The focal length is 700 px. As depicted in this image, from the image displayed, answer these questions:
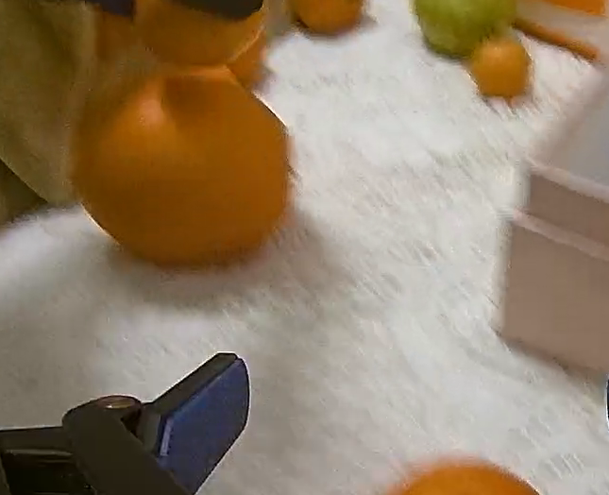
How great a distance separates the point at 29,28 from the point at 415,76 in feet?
0.645

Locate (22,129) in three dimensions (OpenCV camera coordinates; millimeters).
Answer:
(-127, -49, 293)

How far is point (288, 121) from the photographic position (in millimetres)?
340

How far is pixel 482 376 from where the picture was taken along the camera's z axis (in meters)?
0.215

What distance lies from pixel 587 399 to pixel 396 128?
0.165 meters

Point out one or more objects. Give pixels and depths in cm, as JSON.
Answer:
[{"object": "bigger orange", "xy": [182, 177], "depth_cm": 23.8}]

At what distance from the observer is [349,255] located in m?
0.264

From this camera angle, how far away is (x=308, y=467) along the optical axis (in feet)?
0.654

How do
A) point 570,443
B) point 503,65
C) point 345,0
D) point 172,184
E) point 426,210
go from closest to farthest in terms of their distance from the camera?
point 570,443 < point 172,184 < point 426,210 < point 503,65 < point 345,0

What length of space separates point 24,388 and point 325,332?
4.25 inches

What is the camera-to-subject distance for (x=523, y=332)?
8.37 inches

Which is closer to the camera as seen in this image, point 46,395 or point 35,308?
point 46,395

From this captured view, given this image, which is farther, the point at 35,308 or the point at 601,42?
the point at 601,42

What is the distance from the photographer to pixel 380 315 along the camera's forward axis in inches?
9.47

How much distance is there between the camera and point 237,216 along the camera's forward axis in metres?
0.249

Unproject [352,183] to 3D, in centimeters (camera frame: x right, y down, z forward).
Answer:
(2.0, -2.7, 29.7)

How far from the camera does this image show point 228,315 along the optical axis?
0.248m

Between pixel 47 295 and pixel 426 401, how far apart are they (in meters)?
0.151
